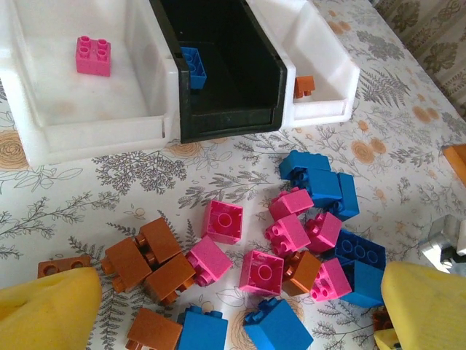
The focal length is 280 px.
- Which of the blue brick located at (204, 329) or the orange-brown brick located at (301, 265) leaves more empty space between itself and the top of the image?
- the blue brick
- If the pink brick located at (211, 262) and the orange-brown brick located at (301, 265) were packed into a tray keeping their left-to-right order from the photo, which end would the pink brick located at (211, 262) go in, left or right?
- left
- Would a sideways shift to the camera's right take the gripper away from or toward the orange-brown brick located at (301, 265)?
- toward
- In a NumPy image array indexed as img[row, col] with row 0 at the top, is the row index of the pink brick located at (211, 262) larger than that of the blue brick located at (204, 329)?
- no
